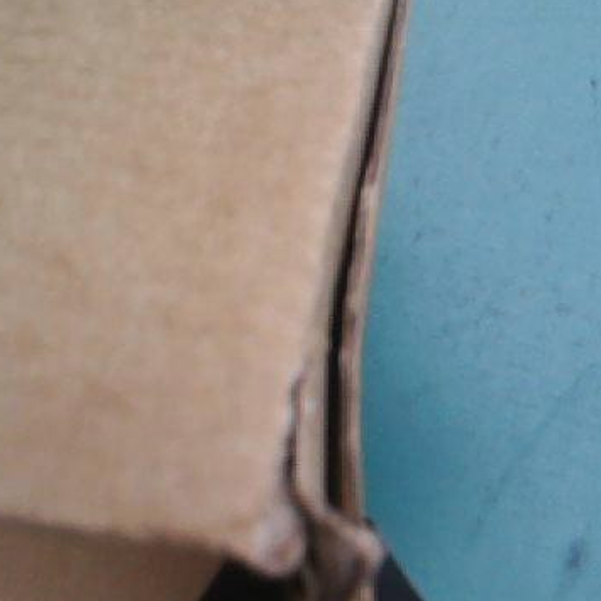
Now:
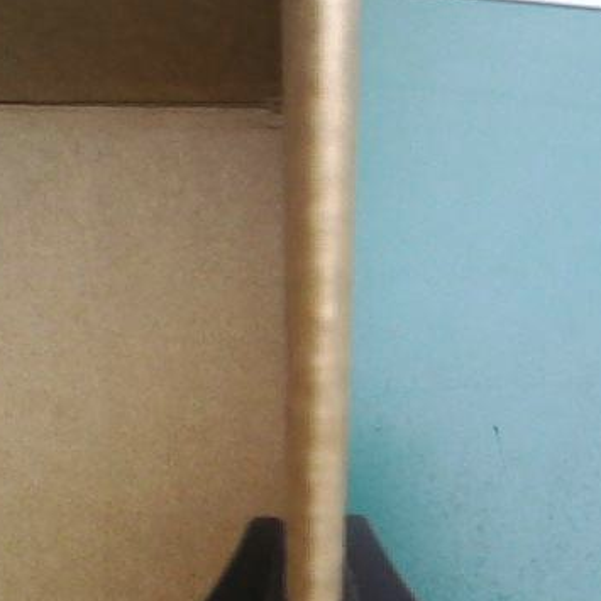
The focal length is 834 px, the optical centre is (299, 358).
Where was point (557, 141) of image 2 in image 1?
out of view
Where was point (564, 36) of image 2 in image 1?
out of view
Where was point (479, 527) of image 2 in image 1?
[549, 221]
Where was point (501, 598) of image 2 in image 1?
[562, 314]
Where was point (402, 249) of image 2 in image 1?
out of view
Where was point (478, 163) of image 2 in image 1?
out of view
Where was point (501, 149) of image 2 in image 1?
out of view
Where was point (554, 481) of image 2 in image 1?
out of view
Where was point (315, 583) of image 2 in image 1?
moved
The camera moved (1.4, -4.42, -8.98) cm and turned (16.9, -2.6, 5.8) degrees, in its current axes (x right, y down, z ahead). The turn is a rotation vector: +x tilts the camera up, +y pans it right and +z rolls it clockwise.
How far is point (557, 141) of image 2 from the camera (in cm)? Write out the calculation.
Match in image 1: out of view, so can't triangulate
Depth: about 39.2 cm
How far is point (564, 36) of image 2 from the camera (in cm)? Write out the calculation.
Match in image 1: out of view, so can't triangulate
Depth: about 40.5 cm
